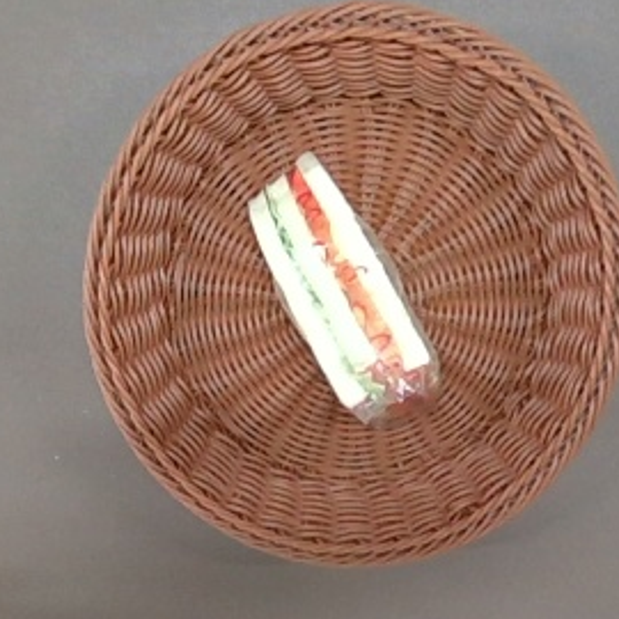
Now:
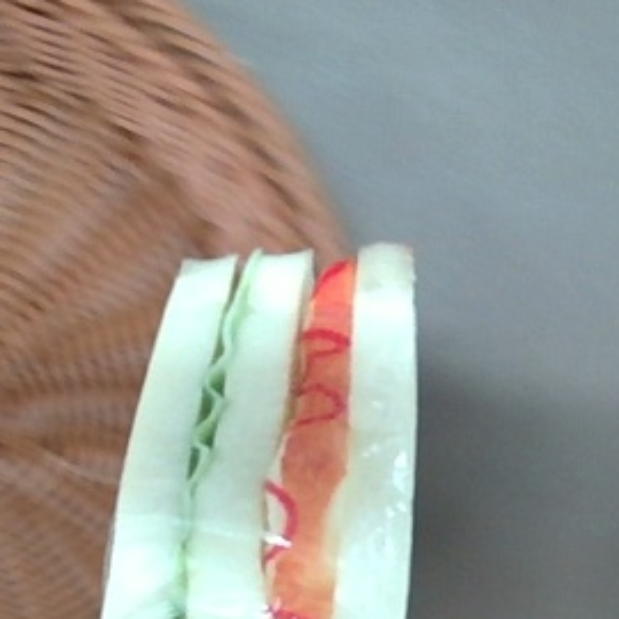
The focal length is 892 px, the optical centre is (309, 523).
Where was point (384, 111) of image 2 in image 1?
[573, 62]
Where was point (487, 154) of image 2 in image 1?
out of view
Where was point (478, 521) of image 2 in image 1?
out of view
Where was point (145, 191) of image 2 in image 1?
[453, 143]
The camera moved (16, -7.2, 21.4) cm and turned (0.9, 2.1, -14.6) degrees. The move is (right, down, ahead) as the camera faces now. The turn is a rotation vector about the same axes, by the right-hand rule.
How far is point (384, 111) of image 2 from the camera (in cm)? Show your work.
In image 1: (573, 62)
Lens distortion: small
Without the rotation = (573, 62) rotated by (-0.9, -2.1, 14.6) degrees = (640, 160)
Parallax in x = 640 - 384 = 256 px
Pixels from centre = 640 - 309 = 331 px
Depth = (focal length * move right - pixels from centre * move ahead) / parallax = (892 * 16 - 331 * 21.4) / 256 = (14272 - 7083.4) / 256 = 7188.6 / 256 = 28.1 cm
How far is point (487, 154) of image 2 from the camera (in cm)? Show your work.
In image 1: out of view, so can't triangulate
Estimated depth ~ 27.9 cm
